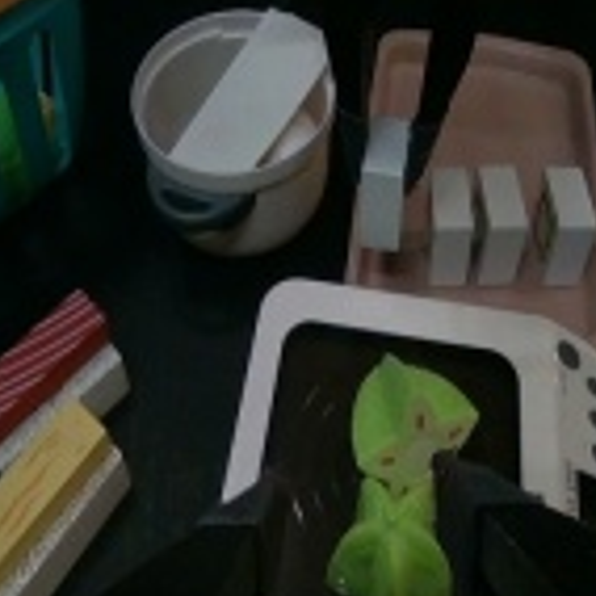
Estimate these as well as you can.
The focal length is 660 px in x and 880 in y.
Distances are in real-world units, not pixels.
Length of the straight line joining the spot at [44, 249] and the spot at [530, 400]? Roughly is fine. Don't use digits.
twenty-nine centimetres
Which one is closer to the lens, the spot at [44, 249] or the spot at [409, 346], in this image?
the spot at [409, 346]
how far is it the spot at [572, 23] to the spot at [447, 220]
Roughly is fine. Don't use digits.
twenty-four centimetres
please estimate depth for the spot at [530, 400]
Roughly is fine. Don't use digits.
thirty-one centimetres
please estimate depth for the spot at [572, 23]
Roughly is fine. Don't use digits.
fifty-one centimetres
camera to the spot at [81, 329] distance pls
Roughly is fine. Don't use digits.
thirty-three centimetres
